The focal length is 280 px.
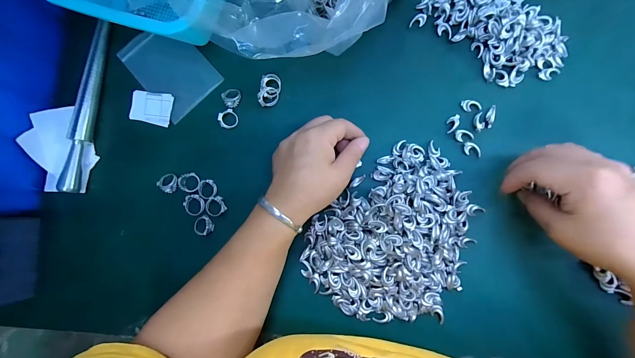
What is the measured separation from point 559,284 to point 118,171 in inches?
19.94

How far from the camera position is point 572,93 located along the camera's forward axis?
0.29 m

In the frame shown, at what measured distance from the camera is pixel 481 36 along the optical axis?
1.013 ft

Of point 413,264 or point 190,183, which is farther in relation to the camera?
point 190,183

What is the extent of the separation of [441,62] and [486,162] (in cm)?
12.1

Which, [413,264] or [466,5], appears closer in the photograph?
[413,264]

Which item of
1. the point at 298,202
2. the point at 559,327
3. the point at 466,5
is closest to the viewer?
the point at 298,202

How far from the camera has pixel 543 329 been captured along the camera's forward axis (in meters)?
0.28

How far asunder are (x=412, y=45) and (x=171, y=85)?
287 millimetres

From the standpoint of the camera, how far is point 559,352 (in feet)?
0.92

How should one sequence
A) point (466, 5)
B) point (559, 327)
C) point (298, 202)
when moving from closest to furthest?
point (298, 202) → point (559, 327) → point (466, 5)

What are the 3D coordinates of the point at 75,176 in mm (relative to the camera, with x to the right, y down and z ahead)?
(-284, -3, 333)

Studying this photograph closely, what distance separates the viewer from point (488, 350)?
279mm

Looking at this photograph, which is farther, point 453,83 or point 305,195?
point 453,83

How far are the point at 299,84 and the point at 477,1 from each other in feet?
0.70

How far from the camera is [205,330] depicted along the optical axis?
0.781 feet

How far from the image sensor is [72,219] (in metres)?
0.34

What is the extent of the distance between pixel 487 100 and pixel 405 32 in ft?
0.39

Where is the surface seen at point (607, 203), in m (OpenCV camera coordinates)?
(0.202, 0.017, 0.198)

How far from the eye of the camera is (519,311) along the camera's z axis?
0.939 feet

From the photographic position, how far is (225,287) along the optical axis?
0.829 ft

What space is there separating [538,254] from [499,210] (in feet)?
0.19

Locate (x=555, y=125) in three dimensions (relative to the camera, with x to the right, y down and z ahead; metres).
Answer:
(0.246, -0.055, 0.293)
